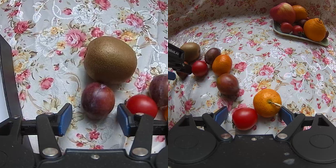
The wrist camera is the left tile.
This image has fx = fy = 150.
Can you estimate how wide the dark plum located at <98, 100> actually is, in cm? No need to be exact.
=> About 3 centimeters, judging by the image.
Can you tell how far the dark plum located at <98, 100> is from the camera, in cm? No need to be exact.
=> Its depth is about 14 centimeters.
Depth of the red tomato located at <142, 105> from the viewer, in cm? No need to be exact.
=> The red tomato located at <142, 105> sits about 14 centimeters away.
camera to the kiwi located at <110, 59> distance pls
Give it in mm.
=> It's 142 millimeters away.
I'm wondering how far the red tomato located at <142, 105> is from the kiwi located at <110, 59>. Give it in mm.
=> It comes to 54 millimeters.
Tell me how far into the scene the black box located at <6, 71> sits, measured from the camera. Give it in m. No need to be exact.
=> About 0.13 meters from the camera.
